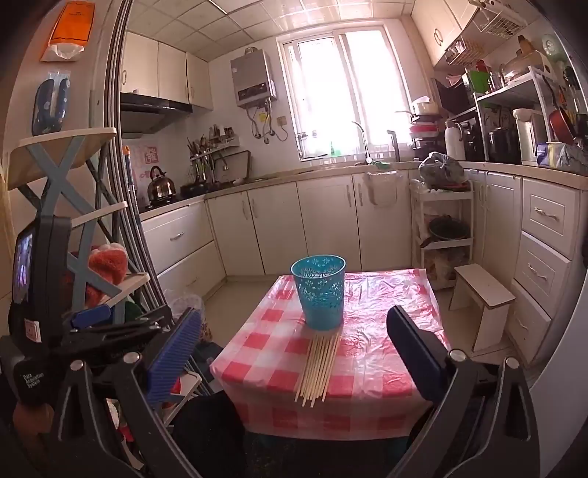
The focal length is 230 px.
[request] So how far away from us is the spot at pixel (279, 126) in this picture?
[A] 8.6 ft
[B] 6.0 ft
[C] 12.2 ft
[D] 4.3 ft
[reply] B
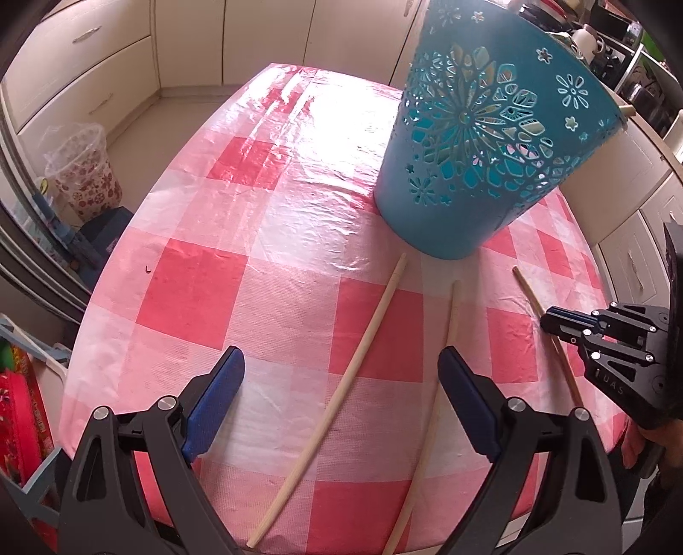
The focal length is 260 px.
[request] So how far away from us is the spot at pixel (132, 175) in this picture?
[A] 2.2 ft
[B] 1.5 ft
[C] 3.2 ft
[reply] A
